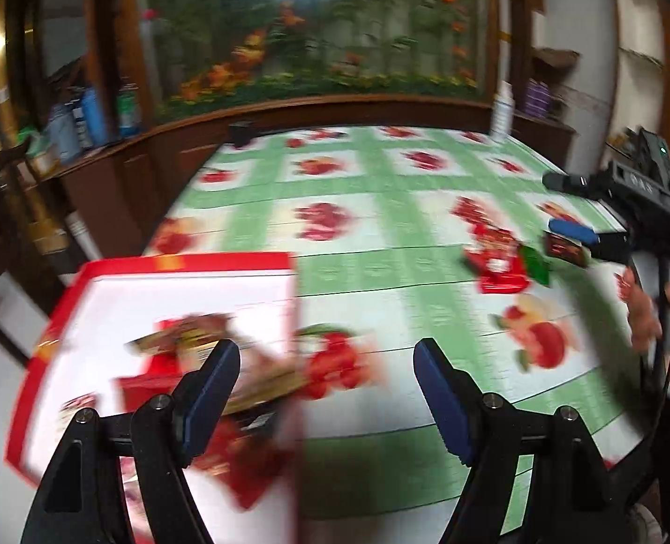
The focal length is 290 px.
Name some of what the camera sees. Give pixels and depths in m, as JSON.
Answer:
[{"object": "white bottle", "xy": [501, 112], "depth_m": 0.579}, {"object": "red packet", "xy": [499, 264], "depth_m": 0.260}, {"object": "green-and-white fruit-print cloth", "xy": [387, 258], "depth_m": 0.305}]

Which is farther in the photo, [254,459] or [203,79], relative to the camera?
[203,79]

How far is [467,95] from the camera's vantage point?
121.3cm

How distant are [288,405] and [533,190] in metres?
0.529

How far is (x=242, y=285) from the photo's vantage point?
0.272m

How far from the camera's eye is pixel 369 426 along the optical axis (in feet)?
0.583

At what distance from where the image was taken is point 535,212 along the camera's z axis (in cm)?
37.3

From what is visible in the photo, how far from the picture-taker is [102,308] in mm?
238

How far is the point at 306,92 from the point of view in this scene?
1.194 metres

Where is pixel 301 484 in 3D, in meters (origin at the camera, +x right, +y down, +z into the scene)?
(-0.020, 0.136, 0.148)

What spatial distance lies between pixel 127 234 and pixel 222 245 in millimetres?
1396

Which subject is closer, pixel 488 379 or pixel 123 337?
pixel 488 379

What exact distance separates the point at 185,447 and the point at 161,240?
0.346 metres

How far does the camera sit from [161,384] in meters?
0.168

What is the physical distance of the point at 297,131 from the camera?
2.206 feet

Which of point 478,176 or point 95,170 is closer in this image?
point 478,176

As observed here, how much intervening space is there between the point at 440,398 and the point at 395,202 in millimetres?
338

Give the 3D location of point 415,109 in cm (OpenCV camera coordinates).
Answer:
(39.7, -78.9, 121.4)
